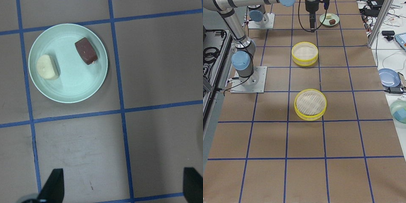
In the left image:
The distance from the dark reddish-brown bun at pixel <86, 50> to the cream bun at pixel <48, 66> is 0.103 m.
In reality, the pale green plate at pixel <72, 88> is 0.199 m wide.
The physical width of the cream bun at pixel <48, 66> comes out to 0.046 m.
